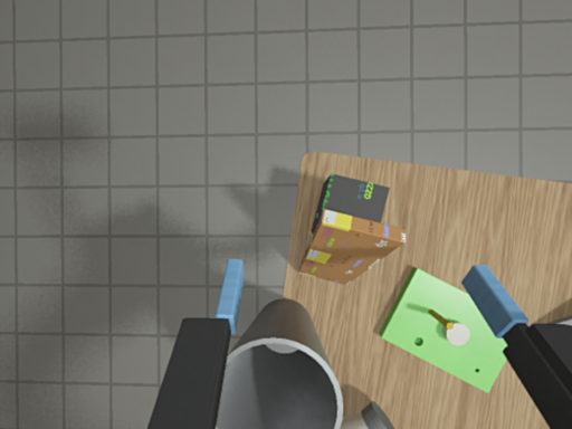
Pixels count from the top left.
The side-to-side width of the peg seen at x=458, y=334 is 2.0 cm.
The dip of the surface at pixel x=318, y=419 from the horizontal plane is 84°.
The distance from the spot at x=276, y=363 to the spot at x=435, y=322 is 15.2 cm.
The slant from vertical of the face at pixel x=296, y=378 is 6°.
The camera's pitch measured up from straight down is 3°.
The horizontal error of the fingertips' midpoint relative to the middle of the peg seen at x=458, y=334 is 14.1 cm.
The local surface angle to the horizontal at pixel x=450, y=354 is 0°.
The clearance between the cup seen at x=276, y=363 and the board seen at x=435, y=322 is 6.3 cm.
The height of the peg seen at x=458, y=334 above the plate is 0.8 cm.
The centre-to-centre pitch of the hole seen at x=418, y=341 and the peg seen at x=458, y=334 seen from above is 3.3 cm.
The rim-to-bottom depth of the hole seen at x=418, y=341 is 0.6 cm.
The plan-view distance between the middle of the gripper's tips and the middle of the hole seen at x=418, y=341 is 12.5 cm.
